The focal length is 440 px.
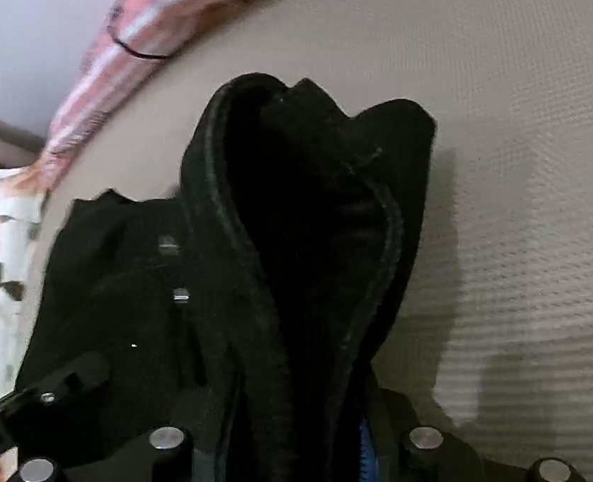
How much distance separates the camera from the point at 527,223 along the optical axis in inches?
4.47

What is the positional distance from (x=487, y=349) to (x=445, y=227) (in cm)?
4.1

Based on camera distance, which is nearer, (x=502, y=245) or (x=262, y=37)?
(x=502, y=245)

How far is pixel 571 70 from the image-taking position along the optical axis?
112mm

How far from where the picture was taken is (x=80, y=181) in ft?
1.513

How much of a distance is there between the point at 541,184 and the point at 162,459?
0.398 feet

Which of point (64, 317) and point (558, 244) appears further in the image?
point (64, 317)

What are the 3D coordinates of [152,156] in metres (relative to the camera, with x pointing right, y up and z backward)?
(-0.108, 0.064, -0.312)

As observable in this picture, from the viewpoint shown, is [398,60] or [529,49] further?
[398,60]

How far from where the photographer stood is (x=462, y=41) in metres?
0.146

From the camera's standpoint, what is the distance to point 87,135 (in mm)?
469

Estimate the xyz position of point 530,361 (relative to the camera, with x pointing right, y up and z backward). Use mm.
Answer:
(63, -32, -102)

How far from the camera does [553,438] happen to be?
90mm

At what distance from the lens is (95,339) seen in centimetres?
19.5

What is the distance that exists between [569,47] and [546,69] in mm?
12

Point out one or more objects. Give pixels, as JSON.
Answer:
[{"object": "pants", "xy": [309, 223]}]

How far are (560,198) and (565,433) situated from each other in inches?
2.56

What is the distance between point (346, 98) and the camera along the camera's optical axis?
0.596 ft
